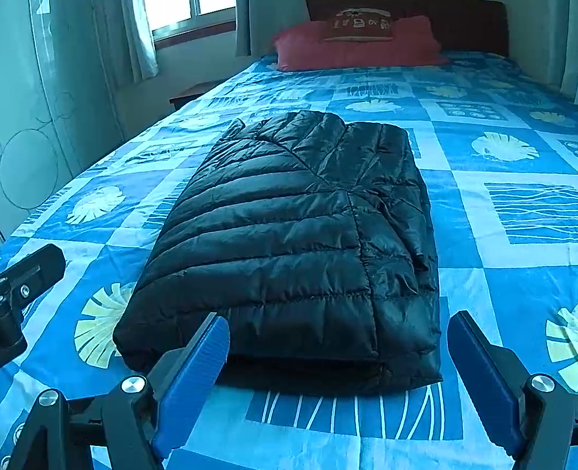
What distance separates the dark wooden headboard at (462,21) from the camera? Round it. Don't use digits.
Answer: One hundred thirty-one centimetres.
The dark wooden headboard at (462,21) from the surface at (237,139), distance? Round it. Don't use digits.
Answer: One hundred sixty-seven centimetres.
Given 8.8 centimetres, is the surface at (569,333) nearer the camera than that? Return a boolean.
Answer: False
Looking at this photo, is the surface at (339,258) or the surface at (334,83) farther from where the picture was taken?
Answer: The surface at (334,83).
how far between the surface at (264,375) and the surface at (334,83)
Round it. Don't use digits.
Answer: One hundred one centimetres.
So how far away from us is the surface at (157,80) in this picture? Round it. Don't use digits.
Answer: Two hundred three centimetres.
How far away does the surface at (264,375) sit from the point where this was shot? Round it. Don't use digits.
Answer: Twenty-two centimetres.
